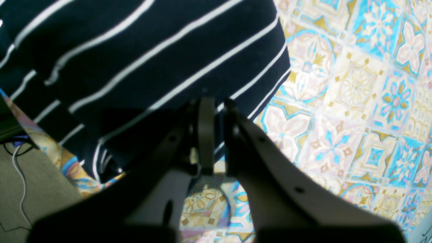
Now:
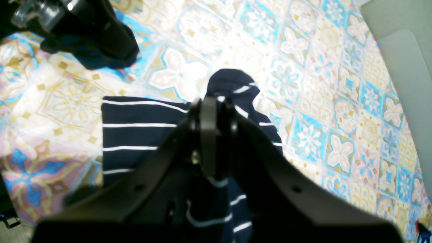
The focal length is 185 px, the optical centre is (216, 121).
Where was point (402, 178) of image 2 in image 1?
out of view
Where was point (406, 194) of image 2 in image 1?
out of view
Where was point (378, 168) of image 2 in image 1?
out of view
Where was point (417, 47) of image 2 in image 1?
out of view
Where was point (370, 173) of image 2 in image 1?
out of view
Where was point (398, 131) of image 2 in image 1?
out of view
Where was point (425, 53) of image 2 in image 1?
out of view
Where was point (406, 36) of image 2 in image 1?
out of view
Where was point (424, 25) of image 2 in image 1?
out of view
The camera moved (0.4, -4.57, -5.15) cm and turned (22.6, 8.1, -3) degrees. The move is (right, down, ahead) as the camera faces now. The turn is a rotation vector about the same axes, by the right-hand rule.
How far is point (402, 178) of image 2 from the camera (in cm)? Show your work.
Match in image 1: out of view, so can't triangulate
Depth by eye ≈ 47.8 cm
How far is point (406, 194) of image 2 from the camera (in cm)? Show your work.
Match in image 1: out of view, so can't triangulate
Depth by eye ≈ 47.3 cm
